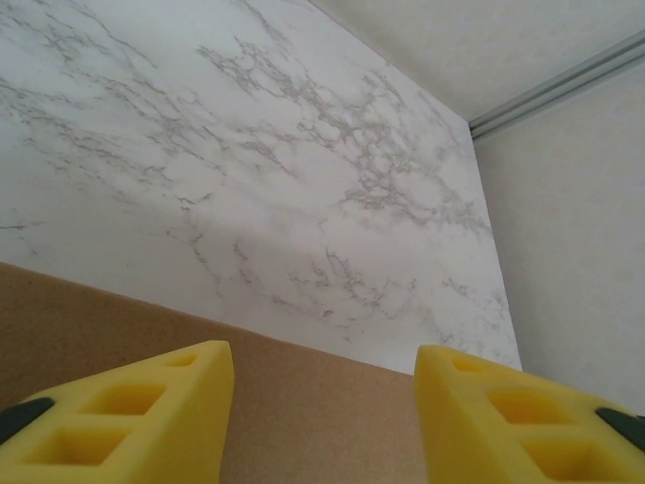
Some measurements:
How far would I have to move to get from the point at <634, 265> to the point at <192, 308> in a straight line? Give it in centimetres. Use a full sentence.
The 3D distance between the point at <634, 265> and the point at <192, 308> comes to 63.6 centimetres.
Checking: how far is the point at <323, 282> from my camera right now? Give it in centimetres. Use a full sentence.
The scene depth at the point at <323, 282> is 36.9 centimetres.
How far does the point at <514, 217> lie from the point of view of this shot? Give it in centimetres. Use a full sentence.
The point at <514, 217> has a depth from the camera of 73.0 centimetres.
